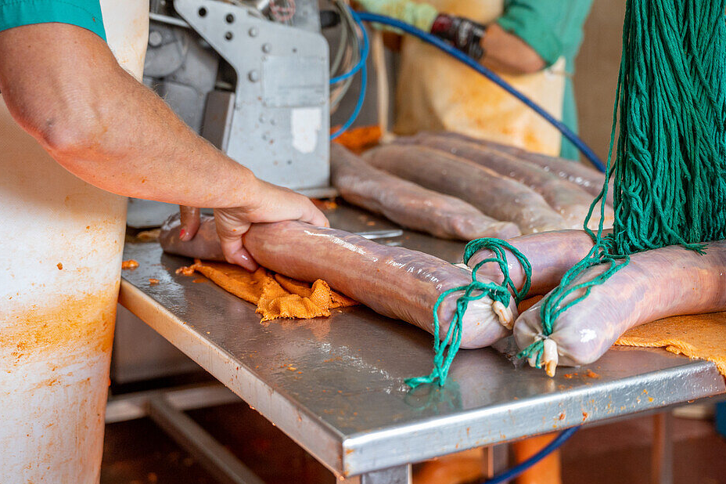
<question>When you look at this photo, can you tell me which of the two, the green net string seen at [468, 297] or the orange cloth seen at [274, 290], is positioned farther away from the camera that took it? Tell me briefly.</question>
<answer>Probably the orange cloth.</answer>
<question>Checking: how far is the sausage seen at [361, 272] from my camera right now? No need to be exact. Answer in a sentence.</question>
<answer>It's 1.3 m away.</answer>
